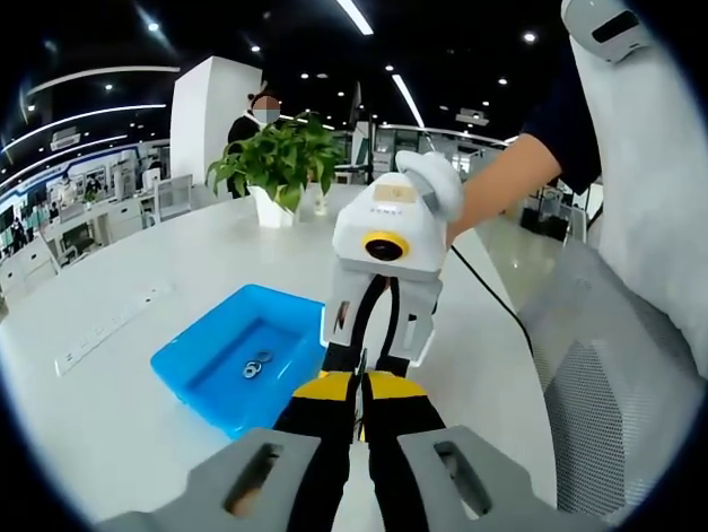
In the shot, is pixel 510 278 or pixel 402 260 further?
pixel 510 278

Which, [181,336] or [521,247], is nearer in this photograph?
[181,336]

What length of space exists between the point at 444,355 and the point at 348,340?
0.153m

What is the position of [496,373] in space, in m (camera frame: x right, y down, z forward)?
(0.165, 0.125, 0.220)

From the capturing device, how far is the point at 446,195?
13.3 cm

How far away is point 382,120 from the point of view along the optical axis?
5.071 m

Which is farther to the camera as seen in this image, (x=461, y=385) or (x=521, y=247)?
(x=521, y=247)

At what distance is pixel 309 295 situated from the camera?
36.3 cm

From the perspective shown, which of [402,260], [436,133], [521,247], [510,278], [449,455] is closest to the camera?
[449,455]

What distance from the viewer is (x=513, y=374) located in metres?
0.214

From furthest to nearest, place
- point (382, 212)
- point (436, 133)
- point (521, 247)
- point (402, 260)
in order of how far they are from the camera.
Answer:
point (436, 133)
point (521, 247)
point (402, 260)
point (382, 212)

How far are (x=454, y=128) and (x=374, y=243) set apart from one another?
6306 mm

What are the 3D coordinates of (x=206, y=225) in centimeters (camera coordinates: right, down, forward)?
(-51.4, -14.0, 70.5)

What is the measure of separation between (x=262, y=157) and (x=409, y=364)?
578mm

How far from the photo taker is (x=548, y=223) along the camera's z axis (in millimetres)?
3674

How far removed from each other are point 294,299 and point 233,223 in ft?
1.983

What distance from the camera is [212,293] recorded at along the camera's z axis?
1.125 feet

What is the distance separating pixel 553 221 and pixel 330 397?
553.1 cm

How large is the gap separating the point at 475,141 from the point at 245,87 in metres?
5.129

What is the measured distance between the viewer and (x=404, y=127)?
5016 mm

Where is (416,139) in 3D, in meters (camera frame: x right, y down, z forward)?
(1.508, -3.085, 5.088)

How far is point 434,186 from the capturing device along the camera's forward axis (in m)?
0.134

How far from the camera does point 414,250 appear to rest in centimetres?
13.8
